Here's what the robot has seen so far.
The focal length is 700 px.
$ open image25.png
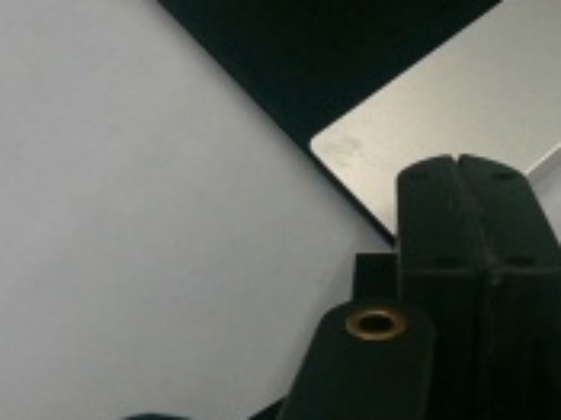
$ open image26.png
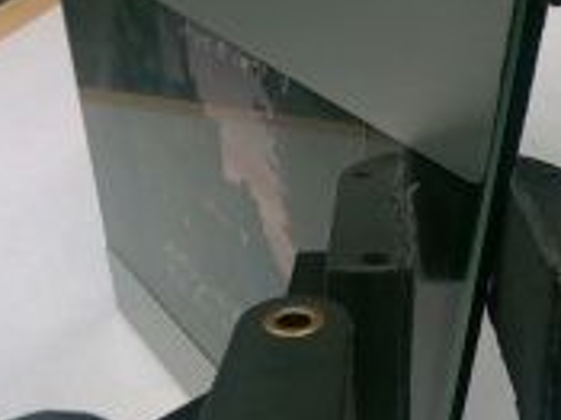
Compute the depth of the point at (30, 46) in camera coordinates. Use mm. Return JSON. {"value_mm": 459}
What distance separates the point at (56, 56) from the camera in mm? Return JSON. {"value_mm": 442}
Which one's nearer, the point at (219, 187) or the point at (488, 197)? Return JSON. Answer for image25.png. {"value": "point at (488, 197)"}
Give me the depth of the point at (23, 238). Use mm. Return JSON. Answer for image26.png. {"value_mm": 315}
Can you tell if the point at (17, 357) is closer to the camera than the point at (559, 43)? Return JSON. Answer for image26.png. {"value": true}
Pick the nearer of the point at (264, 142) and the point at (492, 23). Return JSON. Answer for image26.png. {"value": "point at (492, 23)"}
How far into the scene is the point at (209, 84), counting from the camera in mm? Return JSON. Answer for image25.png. {"value_mm": 134}
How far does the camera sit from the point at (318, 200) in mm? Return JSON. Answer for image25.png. {"value_mm": 119}
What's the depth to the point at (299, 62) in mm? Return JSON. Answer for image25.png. {"value_mm": 124}
